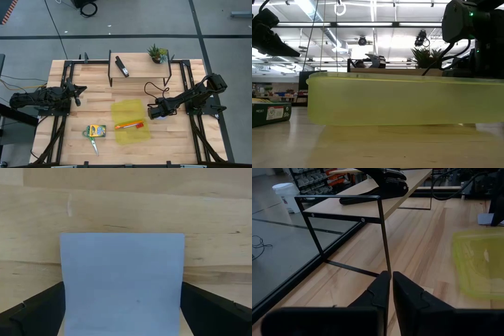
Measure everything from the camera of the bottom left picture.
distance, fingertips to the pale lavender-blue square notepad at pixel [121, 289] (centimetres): 0.7
